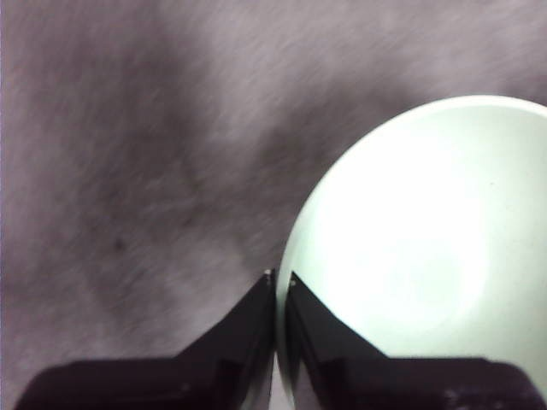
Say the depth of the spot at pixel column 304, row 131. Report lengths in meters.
That's 0.194 meters.
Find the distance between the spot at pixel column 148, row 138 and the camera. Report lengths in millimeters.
Its depth is about 173 millimeters.
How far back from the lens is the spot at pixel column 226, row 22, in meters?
It's roughly 0.189 meters from the lens.
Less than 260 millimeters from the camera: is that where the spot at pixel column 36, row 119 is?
Yes.
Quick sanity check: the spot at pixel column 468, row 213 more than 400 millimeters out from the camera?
No.
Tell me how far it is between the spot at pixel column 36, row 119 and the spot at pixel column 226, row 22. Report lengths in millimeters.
My estimate is 96 millimeters.
